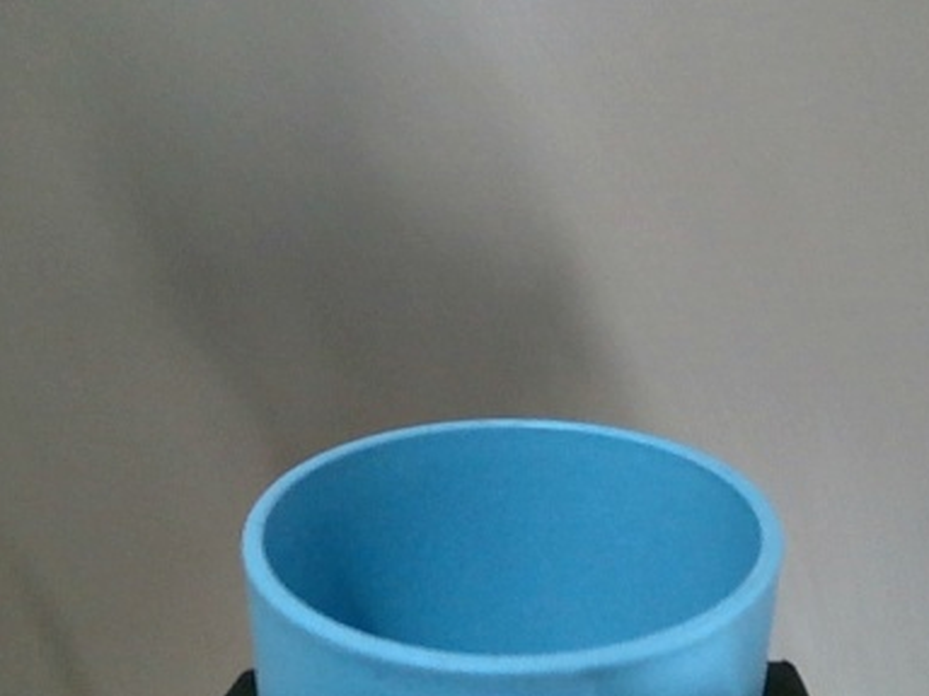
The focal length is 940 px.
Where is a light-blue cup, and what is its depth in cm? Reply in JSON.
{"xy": [514, 612], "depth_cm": 16.5}
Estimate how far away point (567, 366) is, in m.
0.26
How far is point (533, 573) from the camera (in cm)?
16.4
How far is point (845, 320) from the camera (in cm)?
25.7
